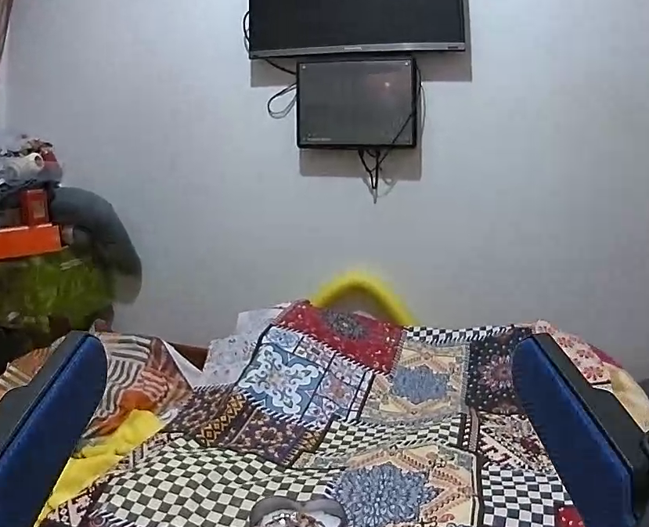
the point at (497, 134) vs the point at (16, 416) closest: the point at (16, 416)
the point at (47, 176)–the point at (172, 369) distance: 3.3ft
range to the point at (47, 176): 5.3ft
